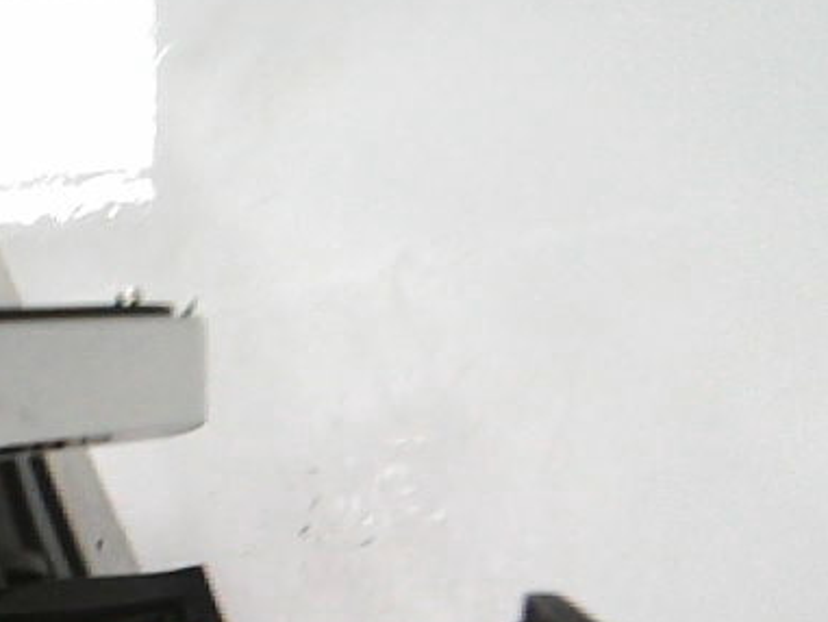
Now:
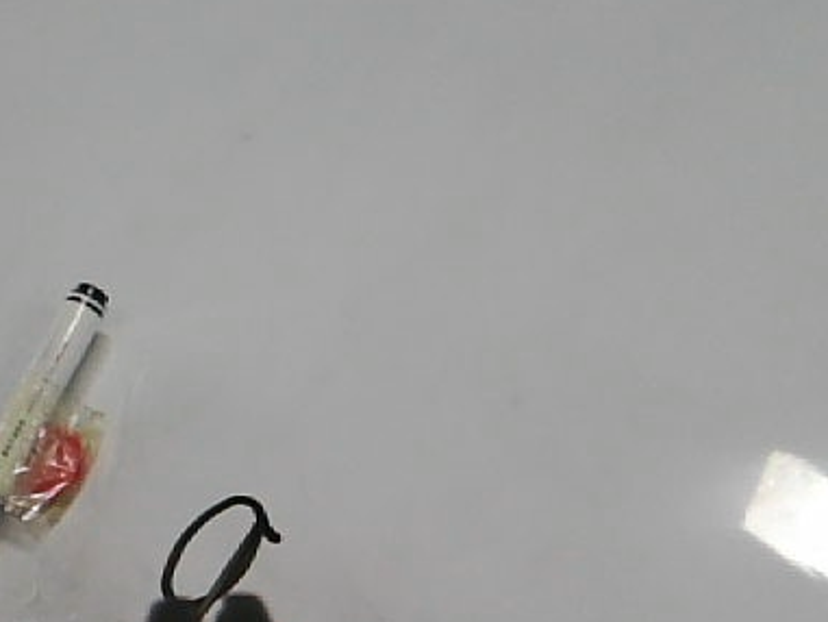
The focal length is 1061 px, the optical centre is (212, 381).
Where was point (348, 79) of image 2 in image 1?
out of view
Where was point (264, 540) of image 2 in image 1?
out of view
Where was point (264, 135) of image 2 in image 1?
out of view
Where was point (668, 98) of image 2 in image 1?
out of view
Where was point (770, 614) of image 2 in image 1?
out of view
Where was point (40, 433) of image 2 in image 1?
out of view
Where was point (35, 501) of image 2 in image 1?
out of view
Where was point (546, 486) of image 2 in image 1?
out of view
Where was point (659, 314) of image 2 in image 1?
out of view
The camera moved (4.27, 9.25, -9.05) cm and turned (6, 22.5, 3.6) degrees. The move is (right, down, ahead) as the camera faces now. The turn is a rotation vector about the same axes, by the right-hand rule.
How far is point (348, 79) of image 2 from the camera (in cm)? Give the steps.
Same point in image 1: out of view, so can't triangulate
Depth by eye ≈ 42.9 cm
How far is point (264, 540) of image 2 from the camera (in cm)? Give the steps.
Same point in image 1: out of view, so can't triangulate
Depth by eye ≈ 34.0 cm
